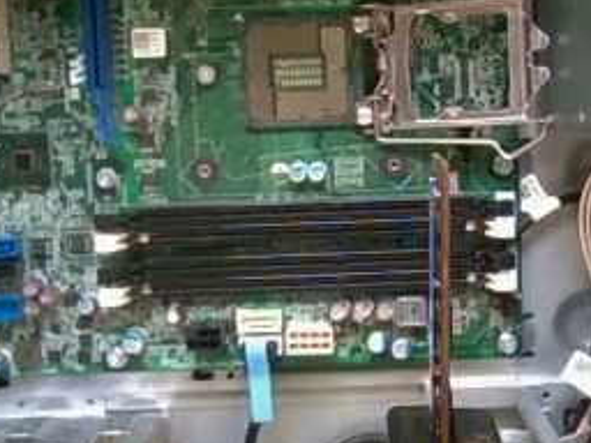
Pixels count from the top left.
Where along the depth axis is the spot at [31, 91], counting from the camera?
36.4 centimetres
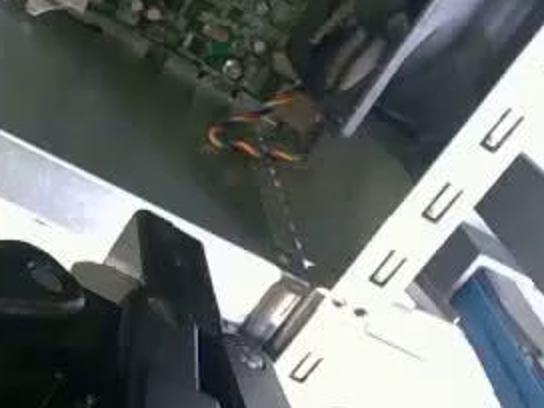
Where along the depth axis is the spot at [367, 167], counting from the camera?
25.2 centimetres
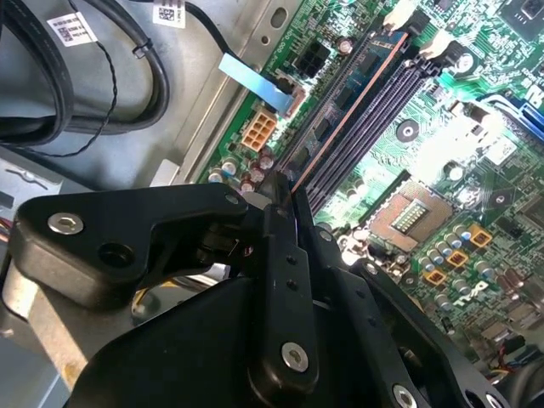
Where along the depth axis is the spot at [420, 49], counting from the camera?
14.5 centimetres
